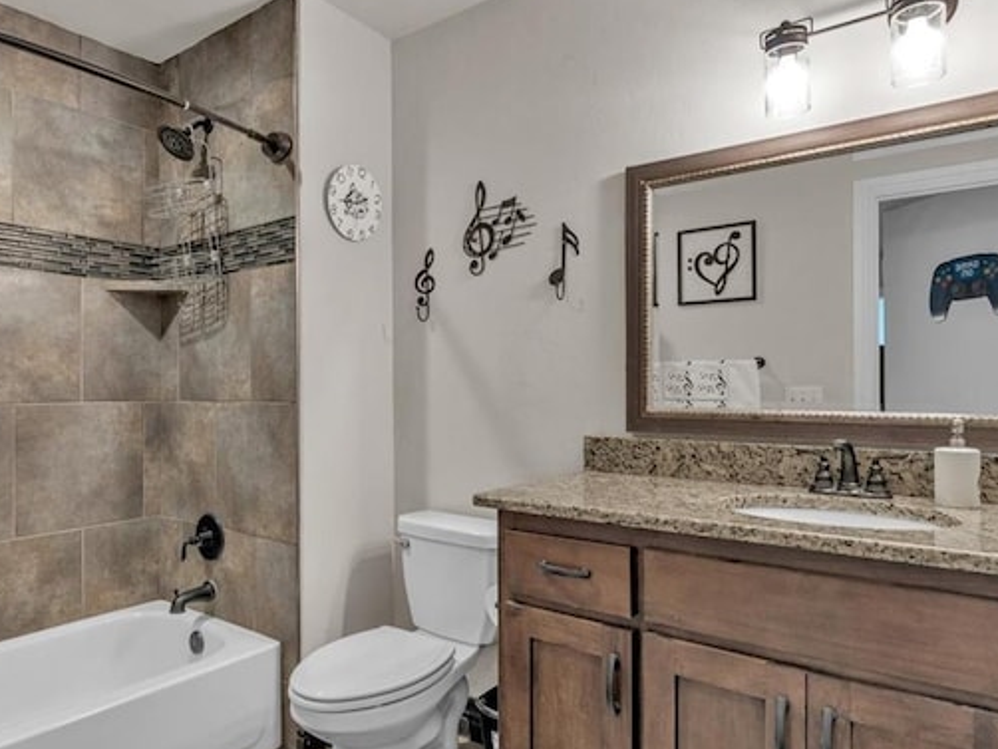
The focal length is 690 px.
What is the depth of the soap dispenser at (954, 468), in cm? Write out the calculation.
Endpoints: (957, 417), (957, 508)
True size ≈ 18.1 cm
Size in the image = 508 − 417 = 91 px
Distance from the camera = focal length × true size / size in the image = 690 × 18.1 / 91 = 137.2 cm
